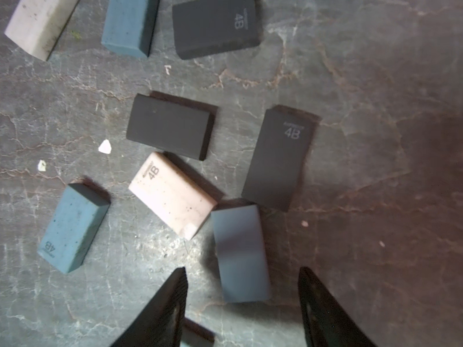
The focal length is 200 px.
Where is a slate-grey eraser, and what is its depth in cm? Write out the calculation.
Position in the image: (214, 25)
Endpoints: (173, 31), (256, 21)
Span in pixels = sqrt((256 - 173)^2 + (31 - 21)^2) = 84 px
Actual span ≈ 4.4 cm
Distance = focal length * actual span / span in pixels = 200 * 4.4 / 84 = 10.5 cm
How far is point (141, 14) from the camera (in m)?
0.107
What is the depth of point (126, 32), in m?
0.108
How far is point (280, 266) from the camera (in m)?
0.106
